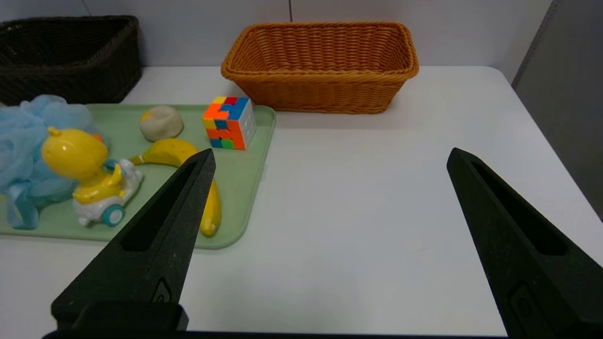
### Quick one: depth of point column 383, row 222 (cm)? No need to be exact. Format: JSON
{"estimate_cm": 36}

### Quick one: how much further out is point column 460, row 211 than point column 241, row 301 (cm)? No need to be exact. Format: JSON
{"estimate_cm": 6}

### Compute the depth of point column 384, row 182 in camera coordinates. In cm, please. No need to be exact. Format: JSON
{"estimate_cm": 40}

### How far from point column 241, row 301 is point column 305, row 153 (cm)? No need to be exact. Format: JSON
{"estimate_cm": 22}

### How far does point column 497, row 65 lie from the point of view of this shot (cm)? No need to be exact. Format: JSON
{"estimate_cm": 59}

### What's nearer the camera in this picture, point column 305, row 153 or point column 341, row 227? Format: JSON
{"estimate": "point column 341, row 227"}

